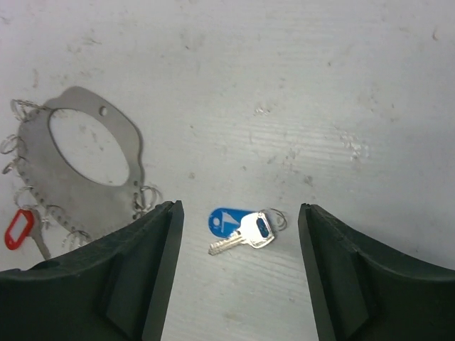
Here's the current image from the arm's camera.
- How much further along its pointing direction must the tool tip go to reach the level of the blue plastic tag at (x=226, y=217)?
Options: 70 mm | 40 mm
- 40 mm
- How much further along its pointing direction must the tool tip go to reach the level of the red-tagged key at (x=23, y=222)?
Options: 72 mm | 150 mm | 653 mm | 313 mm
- 72 mm
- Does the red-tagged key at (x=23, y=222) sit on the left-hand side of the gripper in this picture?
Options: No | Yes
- Yes
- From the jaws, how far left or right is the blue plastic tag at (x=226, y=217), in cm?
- Left 1.2 cm
